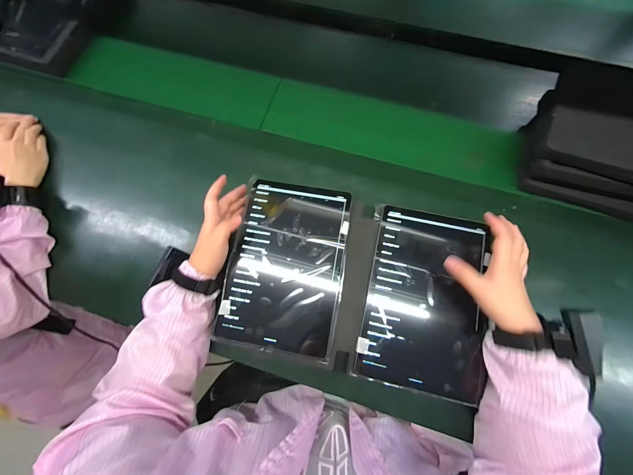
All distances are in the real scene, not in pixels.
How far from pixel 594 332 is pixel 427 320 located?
172 millimetres

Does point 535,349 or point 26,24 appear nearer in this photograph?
point 535,349

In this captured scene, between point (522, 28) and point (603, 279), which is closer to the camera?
point (603, 279)

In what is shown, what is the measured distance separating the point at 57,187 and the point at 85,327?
0.326m

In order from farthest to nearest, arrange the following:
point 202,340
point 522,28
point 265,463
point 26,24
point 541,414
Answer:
1. point 522,28
2. point 26,24
3. point 202,340
4. point 541,414
5. point 265,463

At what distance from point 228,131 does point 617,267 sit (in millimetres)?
687

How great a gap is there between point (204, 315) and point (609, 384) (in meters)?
0.600

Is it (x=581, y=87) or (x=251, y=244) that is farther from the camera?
(x=581, y=87)

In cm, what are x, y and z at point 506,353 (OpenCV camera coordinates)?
(23.3, 14.2, 32.9)

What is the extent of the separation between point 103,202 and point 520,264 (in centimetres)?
67.6

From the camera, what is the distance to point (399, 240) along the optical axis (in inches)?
16.33

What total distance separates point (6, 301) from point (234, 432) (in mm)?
397

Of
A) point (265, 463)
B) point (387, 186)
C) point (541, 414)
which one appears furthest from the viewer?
point (387, 186)

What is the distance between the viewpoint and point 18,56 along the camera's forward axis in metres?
0.529

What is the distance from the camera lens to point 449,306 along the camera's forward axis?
1.269ft

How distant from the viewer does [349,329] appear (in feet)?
1.270

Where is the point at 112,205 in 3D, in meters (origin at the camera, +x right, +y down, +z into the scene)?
(-0.364, -0.057, 0.479)

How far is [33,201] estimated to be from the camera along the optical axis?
461 millimetres

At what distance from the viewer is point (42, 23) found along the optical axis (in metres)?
0.617

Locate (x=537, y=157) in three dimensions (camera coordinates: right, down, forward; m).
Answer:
(0.352, -0.128, 0.426)

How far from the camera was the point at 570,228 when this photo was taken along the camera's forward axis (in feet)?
1.427

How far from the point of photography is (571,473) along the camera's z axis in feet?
0.943

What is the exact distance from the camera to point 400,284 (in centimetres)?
39.8
